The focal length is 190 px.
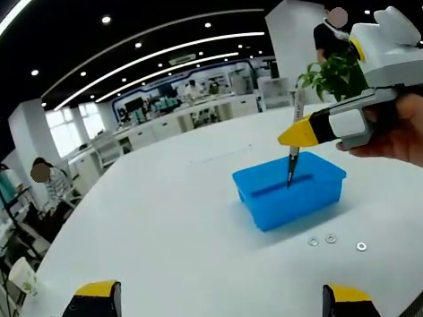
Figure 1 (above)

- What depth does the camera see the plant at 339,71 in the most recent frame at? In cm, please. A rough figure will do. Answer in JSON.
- {"value_cm": 50}
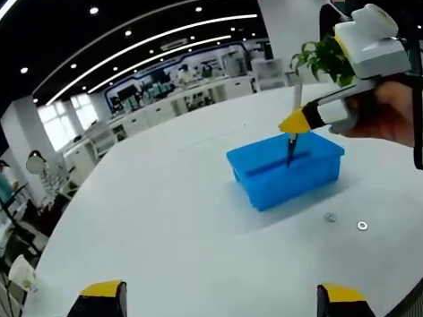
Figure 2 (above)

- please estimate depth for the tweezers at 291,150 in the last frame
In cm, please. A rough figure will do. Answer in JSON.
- {"value_cm": 24}
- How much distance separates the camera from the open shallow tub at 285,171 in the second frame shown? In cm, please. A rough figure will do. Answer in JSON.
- {"value_cm": 23}
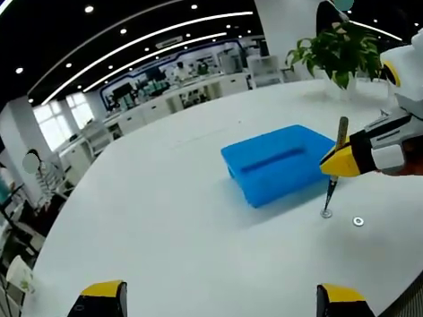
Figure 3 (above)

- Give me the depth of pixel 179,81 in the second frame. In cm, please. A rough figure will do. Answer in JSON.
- {"value_cm": 521}
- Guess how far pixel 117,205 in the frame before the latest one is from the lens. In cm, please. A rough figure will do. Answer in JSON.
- {"value_cm": 40}
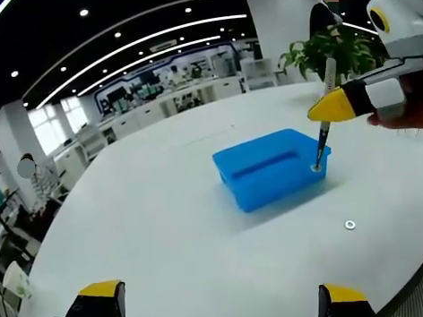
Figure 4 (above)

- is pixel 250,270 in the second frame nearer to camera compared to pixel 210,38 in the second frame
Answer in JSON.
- {"value": true}
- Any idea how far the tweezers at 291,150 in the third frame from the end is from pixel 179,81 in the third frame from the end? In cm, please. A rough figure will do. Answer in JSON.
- {"value_cm": 557}
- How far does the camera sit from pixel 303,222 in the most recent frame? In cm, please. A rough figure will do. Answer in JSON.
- {"value_cm": 21}
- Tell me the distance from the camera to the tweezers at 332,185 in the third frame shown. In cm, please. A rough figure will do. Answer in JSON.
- {"value_cm": 18}
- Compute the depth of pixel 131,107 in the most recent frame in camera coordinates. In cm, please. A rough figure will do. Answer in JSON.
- {"value_cm": 507}
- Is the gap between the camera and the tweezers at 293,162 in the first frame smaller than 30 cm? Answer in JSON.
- {"value": true}
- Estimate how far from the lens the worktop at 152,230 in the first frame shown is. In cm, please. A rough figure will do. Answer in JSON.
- {"value_cm": 33}
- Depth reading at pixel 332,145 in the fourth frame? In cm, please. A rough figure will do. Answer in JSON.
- {"value_cm": 35}
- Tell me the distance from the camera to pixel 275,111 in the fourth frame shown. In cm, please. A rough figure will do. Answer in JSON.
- {"value_cm": 64}
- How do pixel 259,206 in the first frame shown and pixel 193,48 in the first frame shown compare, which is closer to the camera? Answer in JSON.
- {"value": "pixel 259,206 in the first frame shown"}
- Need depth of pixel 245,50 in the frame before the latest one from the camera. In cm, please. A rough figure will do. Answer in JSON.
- {"value_cm": 515}
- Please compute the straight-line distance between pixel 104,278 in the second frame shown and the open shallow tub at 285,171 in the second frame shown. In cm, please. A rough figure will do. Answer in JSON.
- {"value_cm": 31}
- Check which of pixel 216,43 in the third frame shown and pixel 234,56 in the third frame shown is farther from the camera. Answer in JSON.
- {"value": "pixel 216,43 in the third frame shown"}
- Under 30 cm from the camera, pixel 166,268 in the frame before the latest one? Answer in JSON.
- {"value": true}
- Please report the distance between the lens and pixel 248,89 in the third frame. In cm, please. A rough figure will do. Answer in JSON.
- {"value_cm": 264}
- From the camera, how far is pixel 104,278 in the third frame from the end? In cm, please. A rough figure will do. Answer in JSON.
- {"value_cm": 22}
